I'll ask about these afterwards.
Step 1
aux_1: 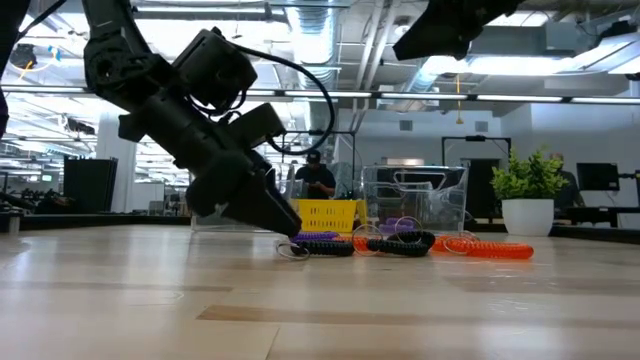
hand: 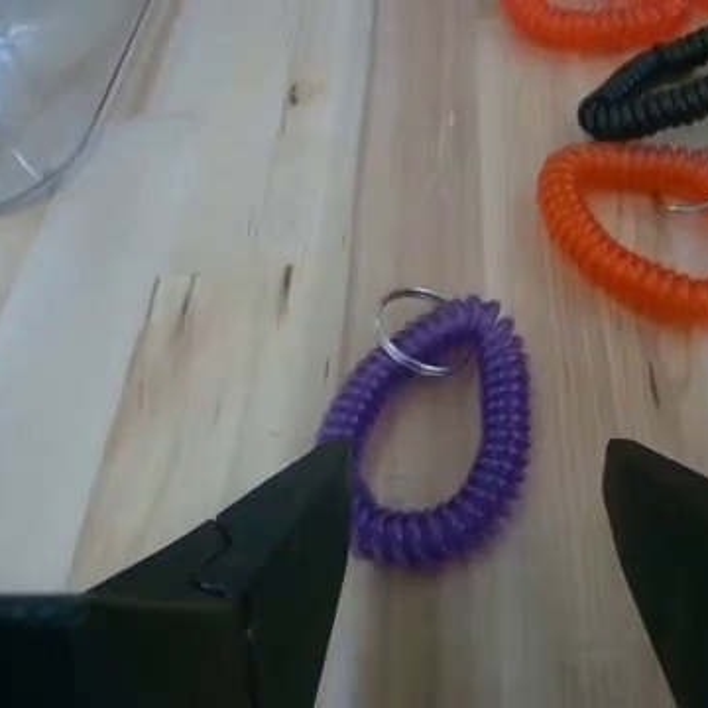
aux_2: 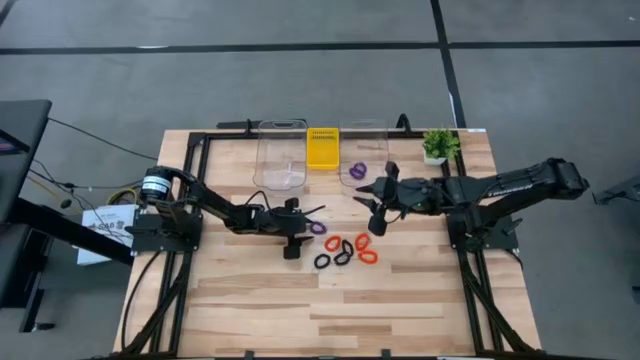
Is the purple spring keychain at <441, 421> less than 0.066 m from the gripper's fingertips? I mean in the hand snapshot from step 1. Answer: Yes
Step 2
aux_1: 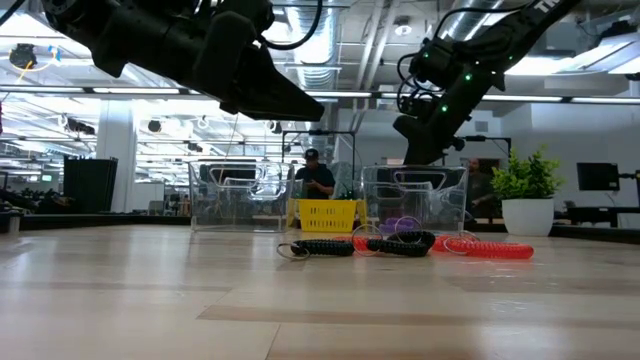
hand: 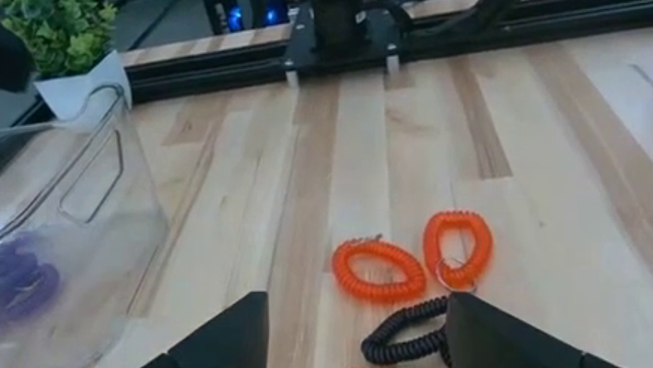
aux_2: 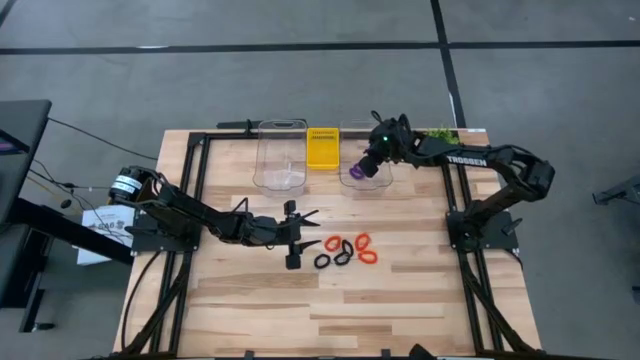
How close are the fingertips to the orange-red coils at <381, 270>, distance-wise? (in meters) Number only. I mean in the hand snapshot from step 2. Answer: 0.200
